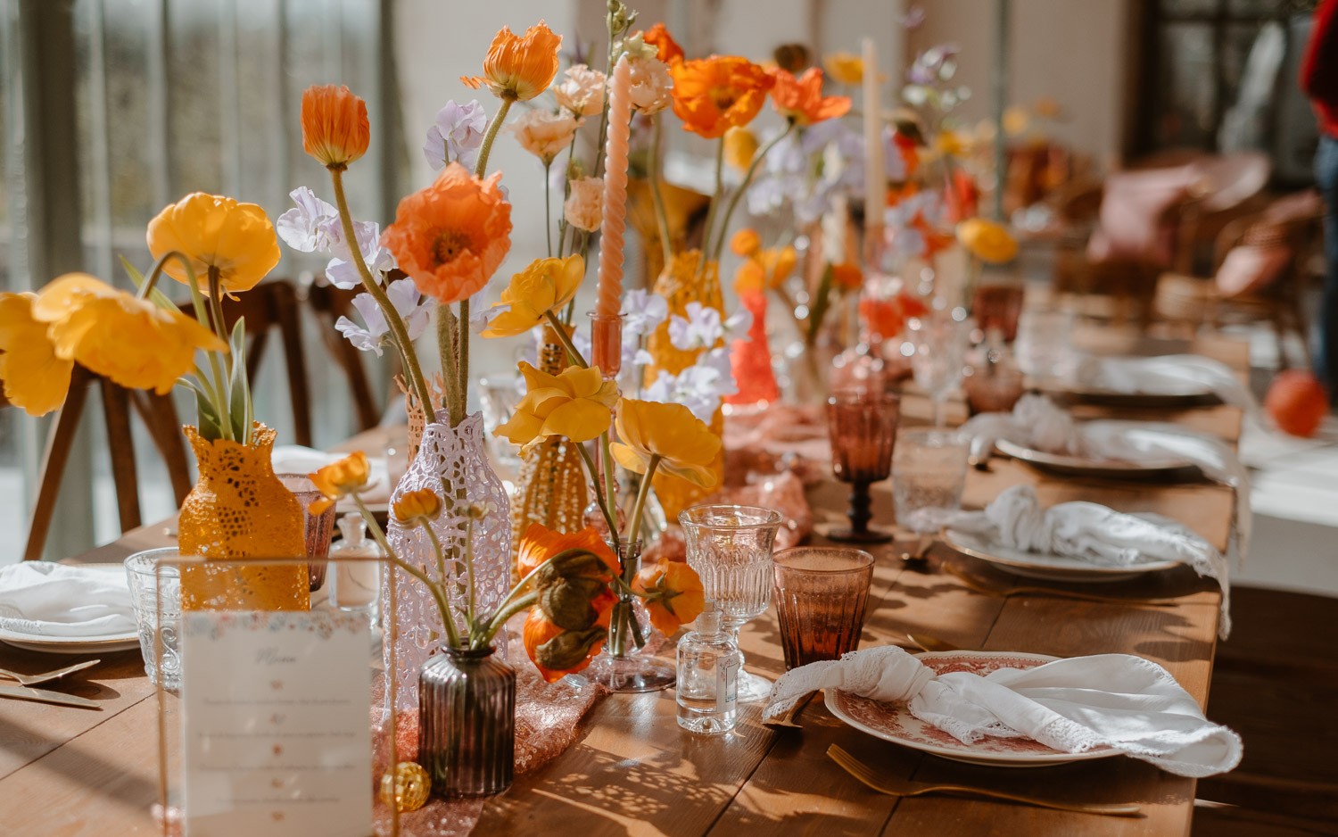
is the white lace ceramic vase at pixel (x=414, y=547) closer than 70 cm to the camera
No.
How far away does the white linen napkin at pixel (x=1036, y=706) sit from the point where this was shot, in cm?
141.7
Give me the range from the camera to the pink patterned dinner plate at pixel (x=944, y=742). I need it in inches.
54.9
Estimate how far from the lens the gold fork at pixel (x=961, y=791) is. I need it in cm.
135.5
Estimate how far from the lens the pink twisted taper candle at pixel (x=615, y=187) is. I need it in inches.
61.5
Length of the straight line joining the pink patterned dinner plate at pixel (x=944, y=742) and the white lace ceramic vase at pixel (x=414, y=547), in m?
0.406
